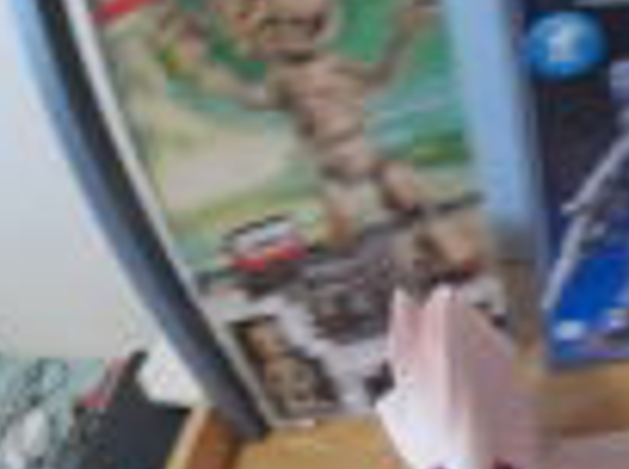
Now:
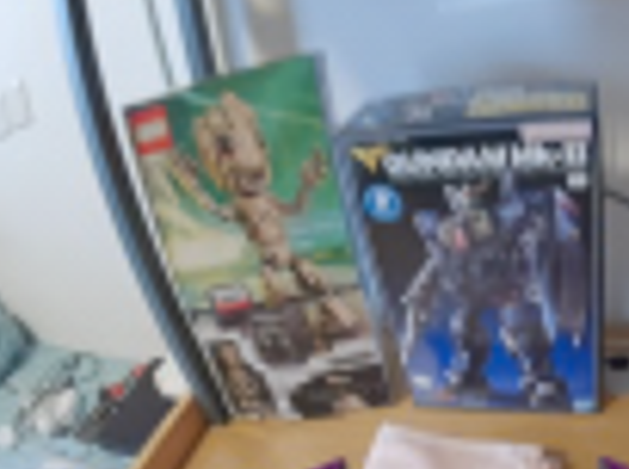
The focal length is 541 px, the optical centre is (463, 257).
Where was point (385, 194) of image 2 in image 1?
[571, 28]
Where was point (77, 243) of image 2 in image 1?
[20, 221]
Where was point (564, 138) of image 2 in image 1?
out of view
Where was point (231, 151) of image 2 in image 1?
out of view
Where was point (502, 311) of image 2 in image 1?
out of view
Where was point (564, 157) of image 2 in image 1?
out of view
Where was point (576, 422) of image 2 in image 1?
out of view
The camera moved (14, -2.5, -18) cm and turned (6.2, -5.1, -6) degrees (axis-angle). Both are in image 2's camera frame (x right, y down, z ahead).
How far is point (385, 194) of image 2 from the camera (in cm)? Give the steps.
In image 1: (571, 28)
Lens distortion: too large to triangulate
Estimated depth ≈ 41.7 cm
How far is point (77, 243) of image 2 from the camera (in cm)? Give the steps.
In image 1: (20, 221)
Lens distortion: too large to triangulate
Estimated depth ≈ 81.8 cm
